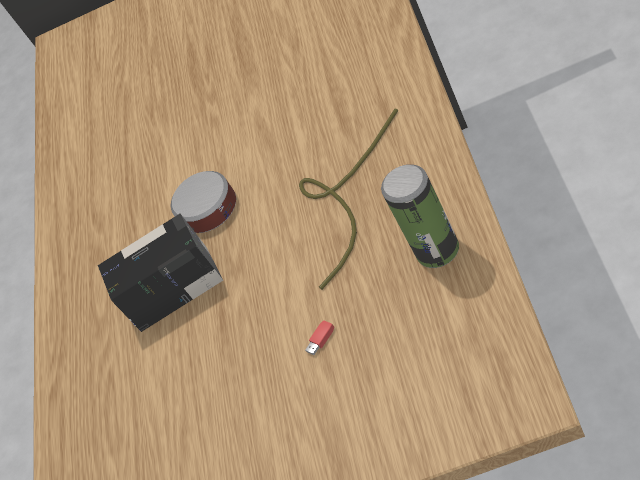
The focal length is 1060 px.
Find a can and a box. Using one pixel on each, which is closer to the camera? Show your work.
Can: pixel (420, 215), depth ≈ 116.4 cm
Box: pixel (159, 273), depth ≈ 130.6 cm
Depths: 116.4 < 130.6
Closer to the camera: can
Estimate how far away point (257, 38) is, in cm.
163.1
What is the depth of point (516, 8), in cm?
238.1
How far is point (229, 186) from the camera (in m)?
1.421
